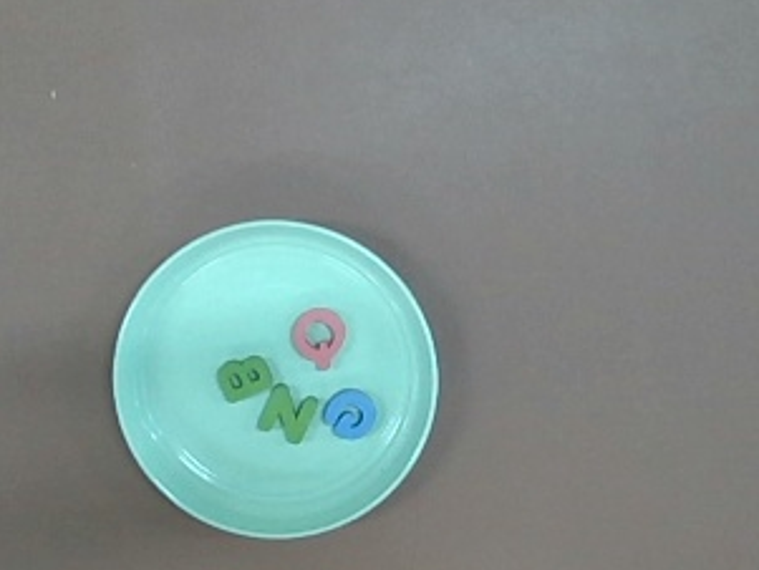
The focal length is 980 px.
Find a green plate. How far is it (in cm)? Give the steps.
Position in the image: (273, 424)
Edges: (162, 266), (389, 492)
Size in pixels = √((389 − 162)² + (492 − 266)²) = 320 px
True size ≈ 19.7 cm
Distance from the camera = focal length × true size / size in pixels = 980 × 19.7 / 320 = 60.3 cm
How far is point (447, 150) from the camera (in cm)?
59.3
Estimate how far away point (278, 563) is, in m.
0.646
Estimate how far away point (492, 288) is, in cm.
60.9
